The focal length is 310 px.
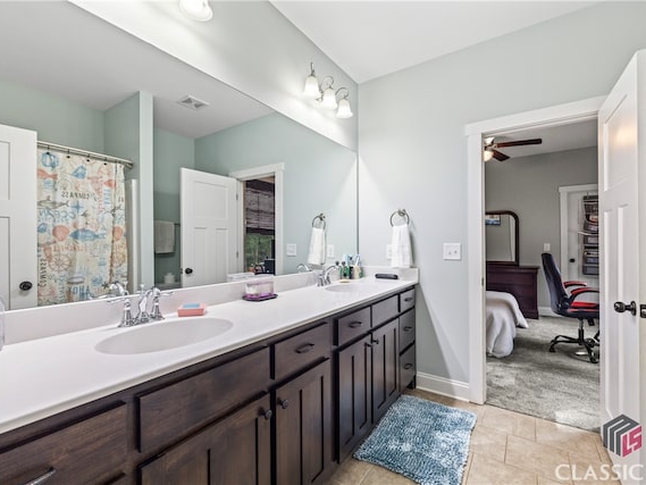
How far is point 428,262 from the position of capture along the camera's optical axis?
2371 mm

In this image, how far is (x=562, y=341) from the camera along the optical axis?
3.21m

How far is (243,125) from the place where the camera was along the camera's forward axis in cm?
173

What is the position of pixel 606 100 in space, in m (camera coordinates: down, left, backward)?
(-0.77, -1.54, -1.64)

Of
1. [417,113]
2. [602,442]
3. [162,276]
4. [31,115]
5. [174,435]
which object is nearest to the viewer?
[174,435]

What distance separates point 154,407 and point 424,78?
2613 mm

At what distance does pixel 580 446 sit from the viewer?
1705 mm

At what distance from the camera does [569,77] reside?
1857mm

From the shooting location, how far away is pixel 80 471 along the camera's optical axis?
664 millimetres

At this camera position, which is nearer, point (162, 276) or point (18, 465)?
point (18, 465)

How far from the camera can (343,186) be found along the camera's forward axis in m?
2.59

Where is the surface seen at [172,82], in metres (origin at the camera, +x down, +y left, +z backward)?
(-0.71, 0.67, -1.41)

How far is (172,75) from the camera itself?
1397mm

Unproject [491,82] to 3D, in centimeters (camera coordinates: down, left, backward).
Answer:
(-111, -117, -213)

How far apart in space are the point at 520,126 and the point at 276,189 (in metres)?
1.65

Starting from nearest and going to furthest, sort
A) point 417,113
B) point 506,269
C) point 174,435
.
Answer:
point 174,435, point 417,113, point 506,269

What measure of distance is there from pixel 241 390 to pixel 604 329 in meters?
2.01

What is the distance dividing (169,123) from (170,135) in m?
0.06

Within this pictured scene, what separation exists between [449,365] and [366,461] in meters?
1.01

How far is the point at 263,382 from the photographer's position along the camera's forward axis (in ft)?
3.58

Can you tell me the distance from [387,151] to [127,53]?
185cm

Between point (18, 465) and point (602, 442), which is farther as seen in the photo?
point (602, 442)

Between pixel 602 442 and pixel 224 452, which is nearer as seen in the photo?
pixel 224 452
